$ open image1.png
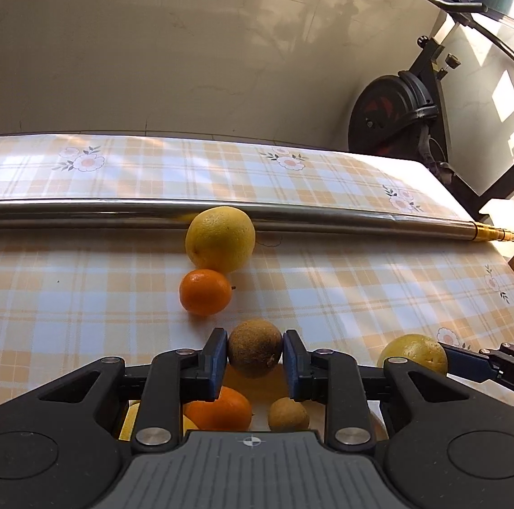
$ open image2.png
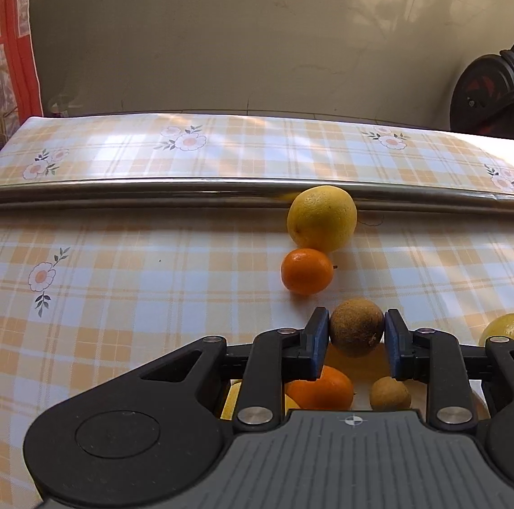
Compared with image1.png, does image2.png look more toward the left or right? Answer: left
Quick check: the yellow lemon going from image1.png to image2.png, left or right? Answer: right
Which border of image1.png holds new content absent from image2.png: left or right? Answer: right
